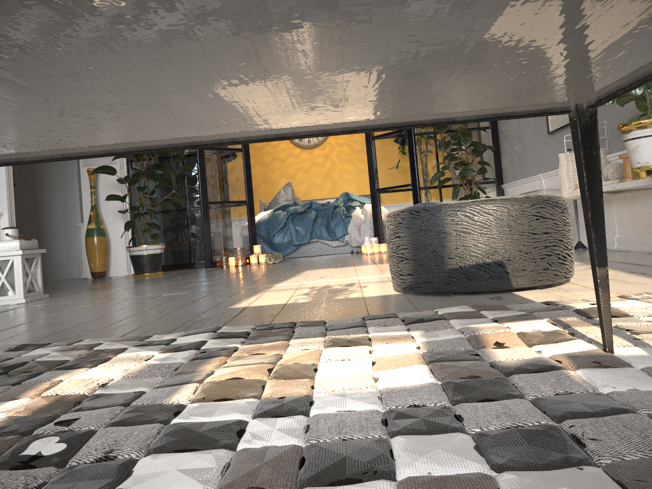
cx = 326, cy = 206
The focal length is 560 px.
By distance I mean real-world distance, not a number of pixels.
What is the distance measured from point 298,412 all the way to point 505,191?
5435 millimetres

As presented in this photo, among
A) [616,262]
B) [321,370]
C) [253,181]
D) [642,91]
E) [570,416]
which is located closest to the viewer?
[570,416]

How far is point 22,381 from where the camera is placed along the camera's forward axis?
1157mm

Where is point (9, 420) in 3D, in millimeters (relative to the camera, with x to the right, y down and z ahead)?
(-497, 336, 884)

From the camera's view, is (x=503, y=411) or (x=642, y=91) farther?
(x=642, y=91)

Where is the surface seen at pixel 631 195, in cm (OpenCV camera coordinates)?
(181, -6, 334)

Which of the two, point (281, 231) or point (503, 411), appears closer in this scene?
point (503, 411)

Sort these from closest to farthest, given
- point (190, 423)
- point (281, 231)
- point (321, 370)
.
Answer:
1. point (190, 423)
2. point (321, 370)
3. point (281, 231)

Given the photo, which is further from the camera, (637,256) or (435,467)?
(637,256)

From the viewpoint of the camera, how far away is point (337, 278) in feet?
10.5

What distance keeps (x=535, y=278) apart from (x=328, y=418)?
1406 mm

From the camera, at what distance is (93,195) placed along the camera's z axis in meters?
5.70

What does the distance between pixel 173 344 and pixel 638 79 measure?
1170mm

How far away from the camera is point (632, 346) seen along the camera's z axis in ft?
3.31

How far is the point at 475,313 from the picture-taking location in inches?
58.6

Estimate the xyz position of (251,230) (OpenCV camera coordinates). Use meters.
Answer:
(-0.79, 0.26, 5.96)

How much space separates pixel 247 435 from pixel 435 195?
17.7ft

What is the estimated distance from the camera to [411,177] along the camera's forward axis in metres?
5.59

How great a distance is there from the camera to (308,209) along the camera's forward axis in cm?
666

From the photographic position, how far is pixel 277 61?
0.59m

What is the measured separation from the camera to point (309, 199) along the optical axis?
8.68 meters

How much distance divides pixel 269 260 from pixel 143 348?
161 inches

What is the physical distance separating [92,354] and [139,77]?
39.5 inches
